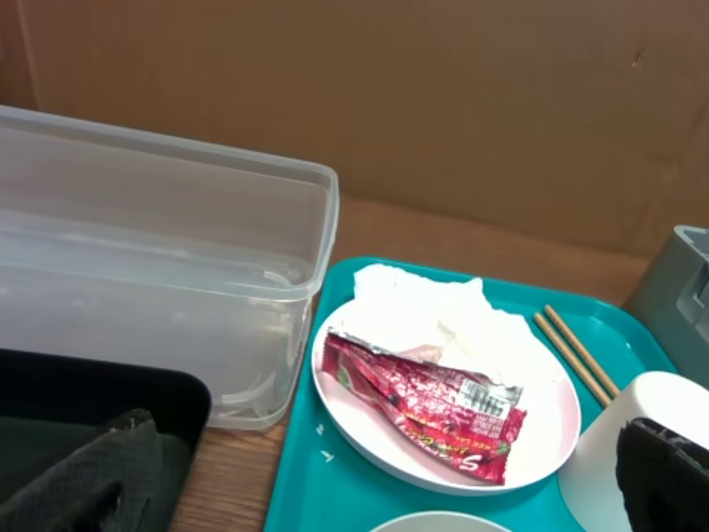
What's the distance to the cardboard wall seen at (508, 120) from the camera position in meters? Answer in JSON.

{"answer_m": 0.549}

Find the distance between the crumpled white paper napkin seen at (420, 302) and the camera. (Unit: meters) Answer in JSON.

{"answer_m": 0.371}

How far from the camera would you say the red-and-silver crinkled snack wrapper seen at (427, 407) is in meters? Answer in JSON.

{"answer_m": 0.285}

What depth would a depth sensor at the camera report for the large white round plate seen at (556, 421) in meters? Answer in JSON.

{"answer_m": 0.316}

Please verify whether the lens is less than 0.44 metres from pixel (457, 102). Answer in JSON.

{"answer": false}

